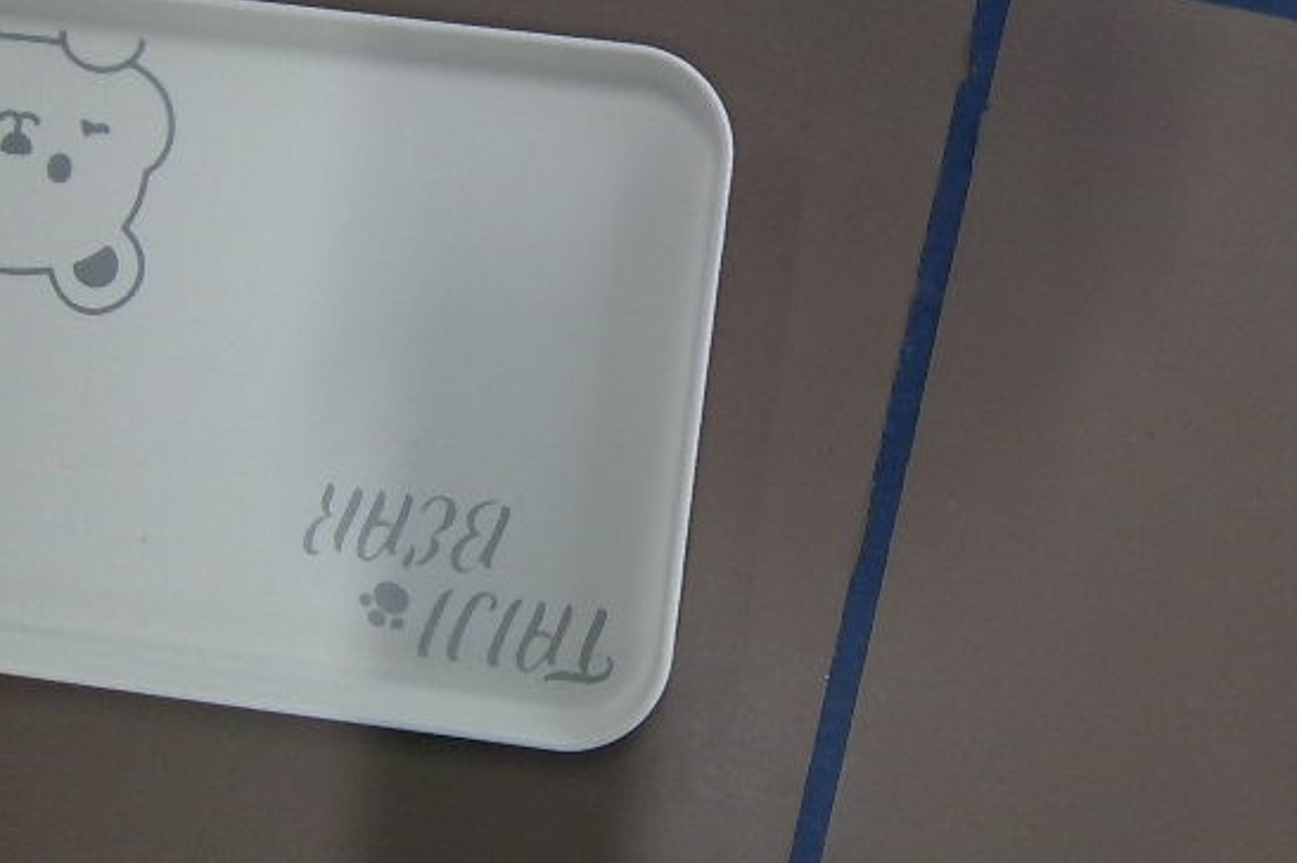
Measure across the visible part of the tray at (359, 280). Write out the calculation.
True span ≈ 22.6 cm
Edge pixels: (292, 711), (370, 17)
Span in the image = √((370 - 292)² + (711 - 17)²) = 698 px
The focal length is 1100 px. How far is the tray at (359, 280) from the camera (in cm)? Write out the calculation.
Distance = focal length · true span / span in the image = 1100 · 22.6 / 698 = 35.6 cm
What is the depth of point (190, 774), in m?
0.36
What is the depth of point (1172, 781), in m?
0.35
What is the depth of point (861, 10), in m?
0.35
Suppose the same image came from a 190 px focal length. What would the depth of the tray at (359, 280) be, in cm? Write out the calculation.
Distance = focal length · true span / span in the image = 190 · 22.6 / 698 = 6.2 cm
